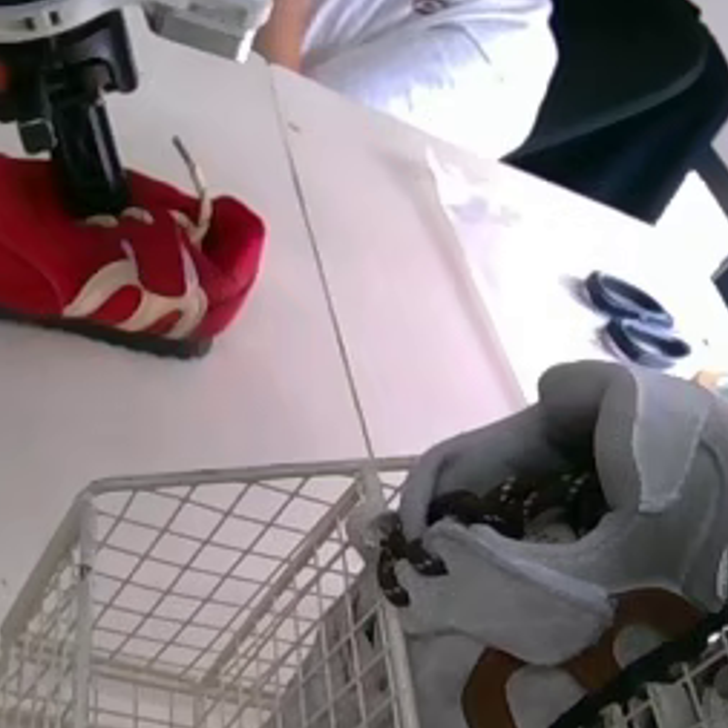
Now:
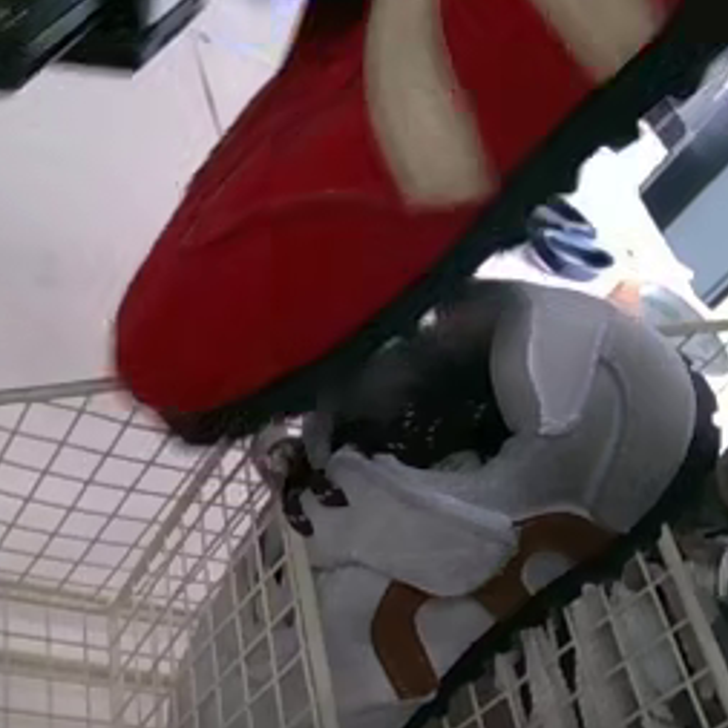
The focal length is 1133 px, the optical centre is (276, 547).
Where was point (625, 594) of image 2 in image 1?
[719, 702]
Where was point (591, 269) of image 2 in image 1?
[667, 358]
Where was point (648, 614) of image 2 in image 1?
out of view
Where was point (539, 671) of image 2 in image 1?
out of view
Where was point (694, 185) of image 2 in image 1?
out of view
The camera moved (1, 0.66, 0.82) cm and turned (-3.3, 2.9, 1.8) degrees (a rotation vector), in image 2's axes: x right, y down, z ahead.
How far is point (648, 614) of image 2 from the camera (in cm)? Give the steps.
In image 1: out of view, so can't triangulate
Depth ≈ 23.4 cm
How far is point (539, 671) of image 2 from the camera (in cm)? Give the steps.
In image 1: out of view, so can't triangulate
Depth ≈ 25.5 cm
